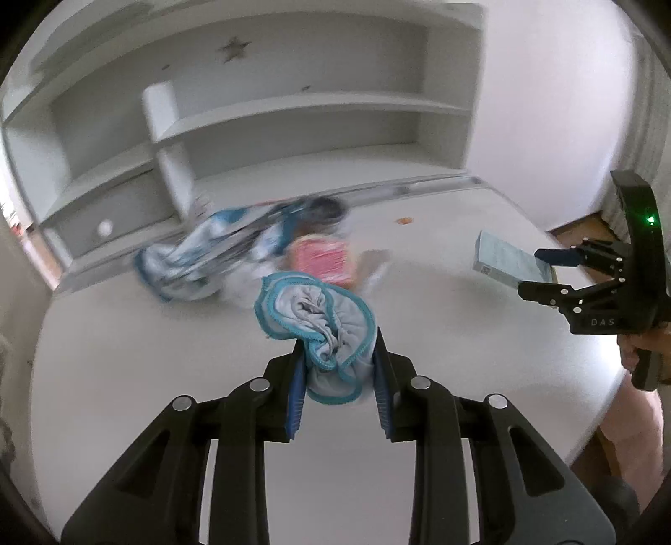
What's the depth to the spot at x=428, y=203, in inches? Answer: Roughly 13.4 inches.
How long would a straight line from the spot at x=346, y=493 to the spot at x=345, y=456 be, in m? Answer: It's about 0.027 metres.
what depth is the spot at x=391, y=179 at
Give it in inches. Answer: 15.2 inches.
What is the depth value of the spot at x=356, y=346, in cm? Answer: Depth: 9.6 centimetres.
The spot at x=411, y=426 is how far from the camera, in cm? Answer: 6.2 centimetres or so.
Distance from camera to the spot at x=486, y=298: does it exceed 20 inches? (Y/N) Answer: N.
